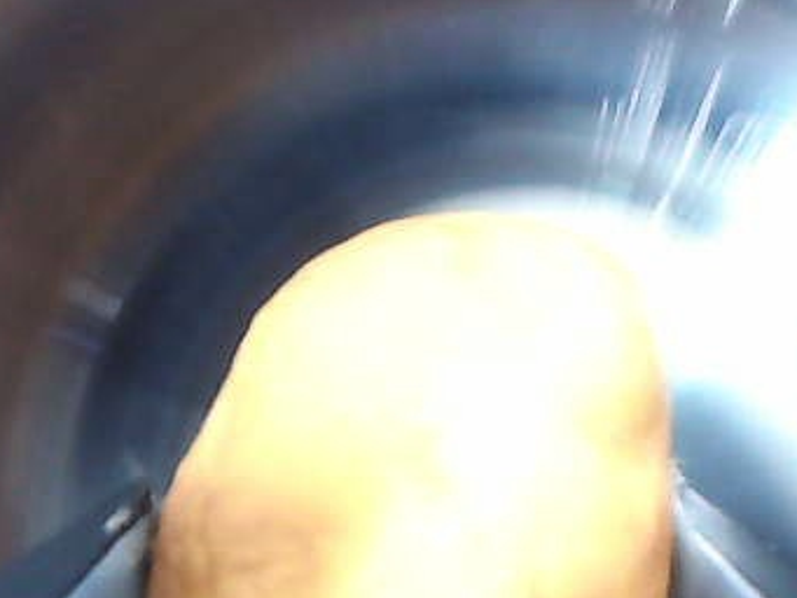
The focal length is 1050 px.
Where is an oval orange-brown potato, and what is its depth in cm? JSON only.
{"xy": [414, 554], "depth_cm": 9.2}
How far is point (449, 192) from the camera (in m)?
0.224
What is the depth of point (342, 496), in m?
0.096
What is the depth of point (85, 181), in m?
0.190
